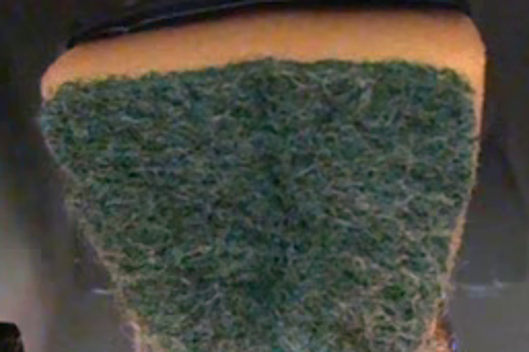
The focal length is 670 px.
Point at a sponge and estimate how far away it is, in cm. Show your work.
Pixel: (260, 134)
Endpoints: (98, 250), (454, 253)
Size in pixels = √((454 − 98)² + (253 − 250)²) = 356 px
Real size ≈ 4.1 cm
Distance from the camera = focal length × real size ÷ size in pixels = 670 × 4.1 ÷ 356 = 7.7 cm
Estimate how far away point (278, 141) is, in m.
0.07
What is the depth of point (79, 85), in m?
0.07
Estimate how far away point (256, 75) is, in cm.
6.9
